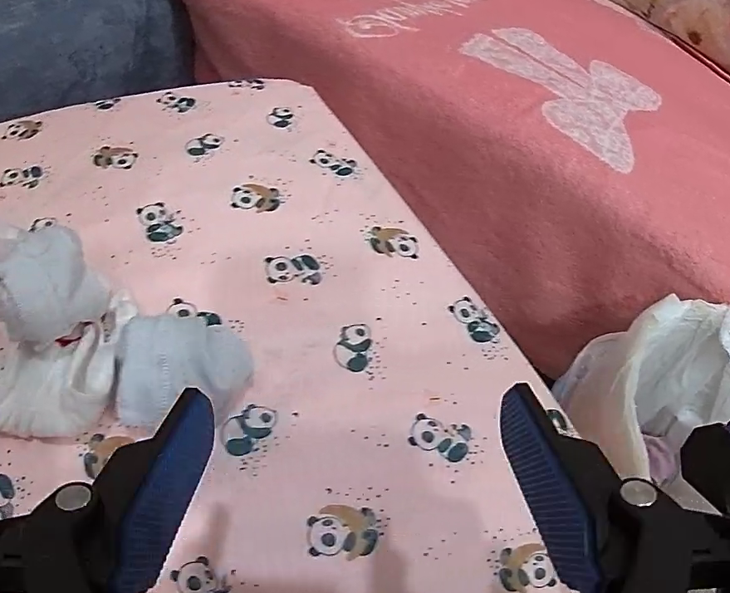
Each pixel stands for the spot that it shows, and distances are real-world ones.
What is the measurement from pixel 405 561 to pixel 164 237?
9.33 inches

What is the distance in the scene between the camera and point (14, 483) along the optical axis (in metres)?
0.196

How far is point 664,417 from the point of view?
441 mm

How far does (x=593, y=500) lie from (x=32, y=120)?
1.488 ft

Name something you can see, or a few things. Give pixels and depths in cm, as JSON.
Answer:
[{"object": "panda-print bench", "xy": [314, 314], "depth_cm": 30.1}, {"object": "crumpled white tissue wads", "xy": [73, 330], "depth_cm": 22.3}]

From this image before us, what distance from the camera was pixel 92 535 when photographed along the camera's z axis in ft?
0.235

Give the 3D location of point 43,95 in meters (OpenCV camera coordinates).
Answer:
(-0.384, -0.233, 0.487)

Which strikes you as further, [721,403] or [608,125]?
[608,125]

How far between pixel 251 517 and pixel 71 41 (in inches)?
22.47

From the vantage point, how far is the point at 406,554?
0.747ft

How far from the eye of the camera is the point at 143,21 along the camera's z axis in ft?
1.827

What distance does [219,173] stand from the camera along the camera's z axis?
1.154 feet

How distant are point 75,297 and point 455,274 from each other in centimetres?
24.0

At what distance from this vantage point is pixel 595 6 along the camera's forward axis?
29.35 inches

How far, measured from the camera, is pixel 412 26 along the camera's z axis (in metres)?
0.477

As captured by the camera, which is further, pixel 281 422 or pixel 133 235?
pixel 133 235

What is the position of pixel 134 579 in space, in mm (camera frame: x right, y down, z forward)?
(-39, 49, 71)

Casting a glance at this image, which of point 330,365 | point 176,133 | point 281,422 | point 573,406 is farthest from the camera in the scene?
point 176,133
